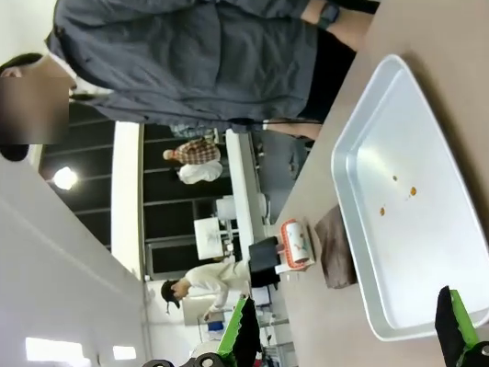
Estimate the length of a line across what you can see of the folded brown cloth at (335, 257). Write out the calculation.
Actual span ≈ 16.4 cm
Endpoints: (325, 214), (343, 287)
Apparent span = √((343 − 325)² + (287 − 214)²) = 75 px
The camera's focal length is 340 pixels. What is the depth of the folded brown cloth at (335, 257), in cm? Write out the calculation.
Depth = focal length × actual span ÷ apparent span = 340 × 16.4 ÷ 75 = 74.3 cm
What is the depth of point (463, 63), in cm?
29.3
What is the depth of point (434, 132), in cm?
36.8
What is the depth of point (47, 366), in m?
1.988
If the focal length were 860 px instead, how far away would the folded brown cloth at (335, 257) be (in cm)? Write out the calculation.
Depth = focal length × actual span ÷ apparent span = 860 × 16.4 ÷ 75 = 188.1 cm
